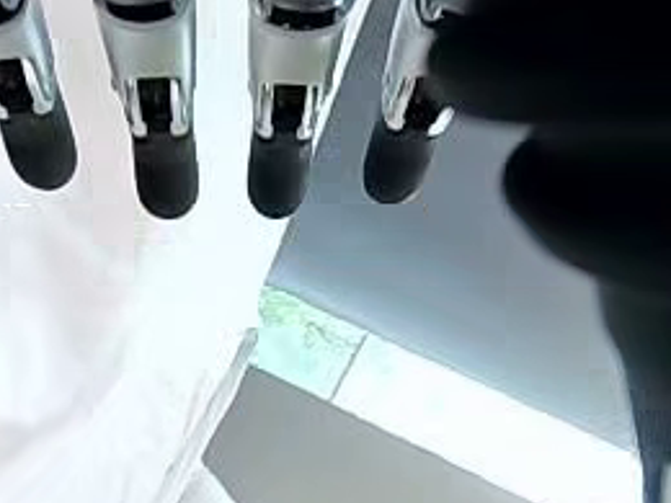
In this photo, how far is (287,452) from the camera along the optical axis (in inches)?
45.15

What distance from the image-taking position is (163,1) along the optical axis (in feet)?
0.444

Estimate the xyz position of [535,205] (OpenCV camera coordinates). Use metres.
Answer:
(0.016, -0.004, 0.069)

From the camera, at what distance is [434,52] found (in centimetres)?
6.9

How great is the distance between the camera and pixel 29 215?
14.82 inches

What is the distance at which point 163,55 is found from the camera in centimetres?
15.0

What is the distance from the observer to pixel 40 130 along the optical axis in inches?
6.16

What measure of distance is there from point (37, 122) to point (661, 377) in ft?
0.413

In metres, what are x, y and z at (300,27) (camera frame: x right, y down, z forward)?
(-0.006, -0.038, 0.145)

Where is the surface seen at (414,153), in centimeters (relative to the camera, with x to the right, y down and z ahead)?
(1.6, -1.9, 17.2)

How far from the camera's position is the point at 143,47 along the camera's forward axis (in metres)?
0.148

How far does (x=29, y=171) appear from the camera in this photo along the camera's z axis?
166mm

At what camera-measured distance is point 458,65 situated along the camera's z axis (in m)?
0.067
